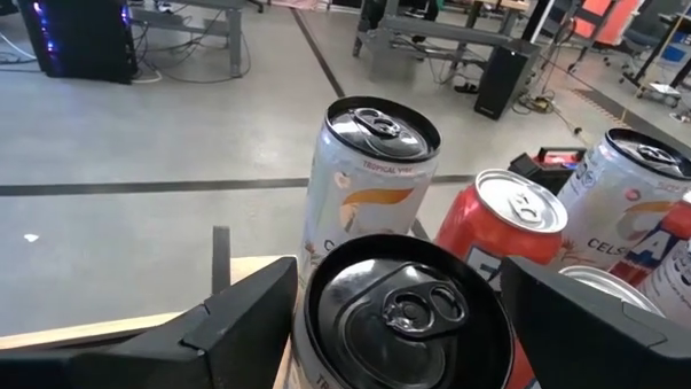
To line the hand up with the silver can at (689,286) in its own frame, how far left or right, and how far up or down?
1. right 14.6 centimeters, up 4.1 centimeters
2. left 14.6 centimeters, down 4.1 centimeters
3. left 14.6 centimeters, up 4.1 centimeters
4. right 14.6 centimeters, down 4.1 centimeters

4

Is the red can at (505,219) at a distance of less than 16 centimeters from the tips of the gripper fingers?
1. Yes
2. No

1

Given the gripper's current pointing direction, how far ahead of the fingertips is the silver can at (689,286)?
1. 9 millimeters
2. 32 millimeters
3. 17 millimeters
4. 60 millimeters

4

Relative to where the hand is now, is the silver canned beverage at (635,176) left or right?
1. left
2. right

2

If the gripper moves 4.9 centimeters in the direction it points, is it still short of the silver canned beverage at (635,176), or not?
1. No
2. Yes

2

